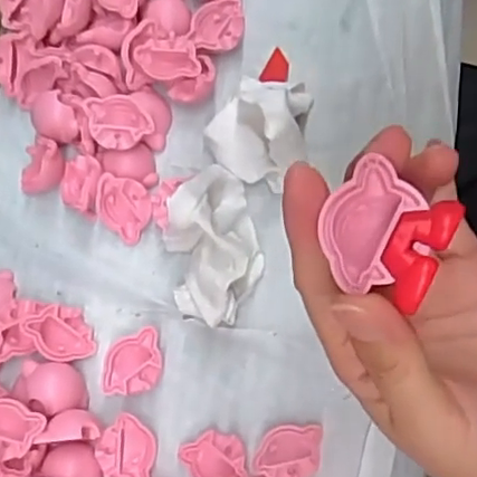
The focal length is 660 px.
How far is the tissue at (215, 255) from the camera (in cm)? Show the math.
Endpoints: (202, 170), (231, 325)
Actual size: about 7.8 cm
Size in the image = sqrt((231 - 202)^2 + (325 - 170)^2) = 158 px
Depth = focal length * actual size / size in the image = 660 * 7.8 / 158 = 32.6 cm
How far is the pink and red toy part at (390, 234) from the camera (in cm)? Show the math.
Endpoints: (404, 180), (347, 294)
Actual size: about 3.4 cm
Size in the image = sqrt((404 - 347)^2 + (294 - 180)^2) = 127 px
Depth = focal length * actual size / size in the image = 660 * 3.4 / 127 = 17.7 cm
